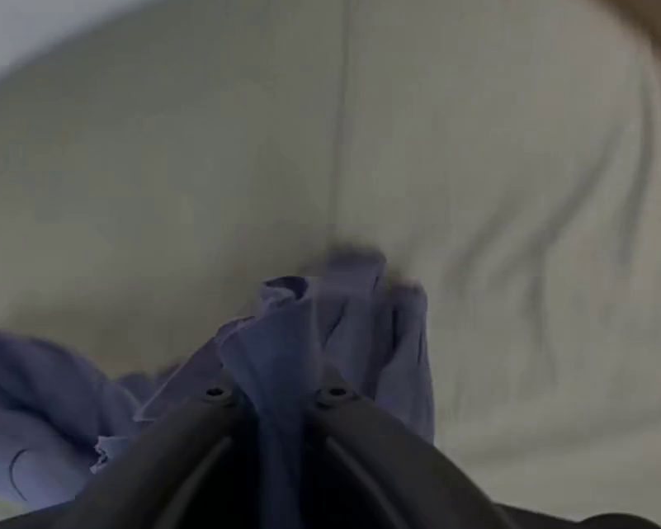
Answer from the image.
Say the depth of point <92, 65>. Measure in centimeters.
63.5 centimeters or so.

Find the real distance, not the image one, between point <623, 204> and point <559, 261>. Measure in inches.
Best guess: 2.9 inches.

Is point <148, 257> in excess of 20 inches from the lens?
no

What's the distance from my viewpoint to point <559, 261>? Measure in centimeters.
I'd say 32.8 centimeters.

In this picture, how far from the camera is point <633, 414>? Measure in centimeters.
About 27.1 centimeters from the camera.

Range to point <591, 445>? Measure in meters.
0.272 meters or so.

